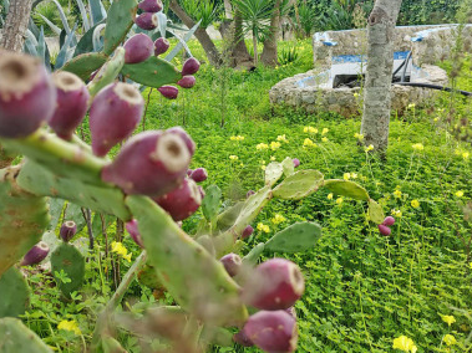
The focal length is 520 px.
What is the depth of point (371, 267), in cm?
226.5
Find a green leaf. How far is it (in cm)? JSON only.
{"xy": [120, 19], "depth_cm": 141.3}
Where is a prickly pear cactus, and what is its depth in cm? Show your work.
Position in the image: (69, 267)
Edge pixels: (64, 242), (72, 291)
Size in pixels = √((72 − 64)² + (291 − 242)²) = 50 px
True size ≈ 15.0 cm
Distance from the camera = focal length × true size ÷ size in pixels = 520 × 15.0 ÷ 50 = 156.0 cm
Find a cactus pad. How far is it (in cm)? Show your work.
Position in the image: (187, 267)
Edge pixels: (128, 197), (236, 325)
Size in pixels = √((236 − 128)² + (325 − 197)²) = 167 px
True size ≈ 24.1 cm
Distance from the camera = focal length × true size ÷ size in pixels = 520 × 24.1 ÷ 167 = 75.0 cm
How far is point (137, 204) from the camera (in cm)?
72.8
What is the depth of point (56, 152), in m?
0.65
